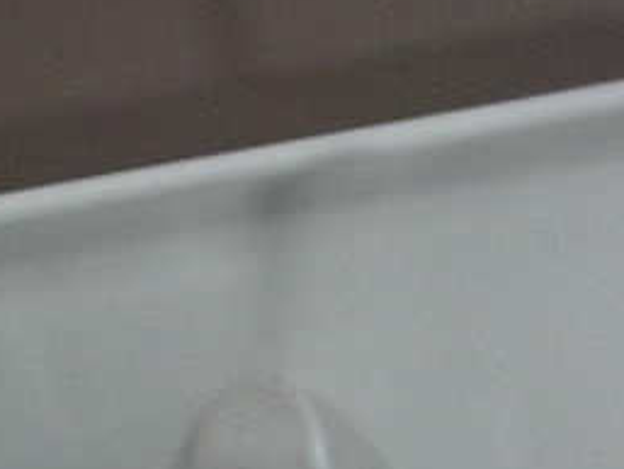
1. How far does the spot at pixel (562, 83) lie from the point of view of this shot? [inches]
6.3 inches
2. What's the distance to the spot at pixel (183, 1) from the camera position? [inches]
5.8 inches
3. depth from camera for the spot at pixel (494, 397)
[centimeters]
16.4 centimeters
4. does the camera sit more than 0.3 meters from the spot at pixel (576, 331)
No
